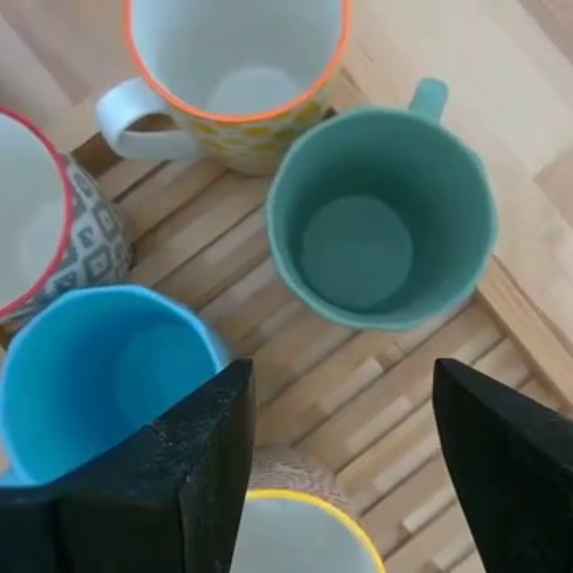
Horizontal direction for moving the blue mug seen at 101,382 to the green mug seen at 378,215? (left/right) Right.
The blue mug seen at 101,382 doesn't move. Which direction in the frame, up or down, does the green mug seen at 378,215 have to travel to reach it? Down.
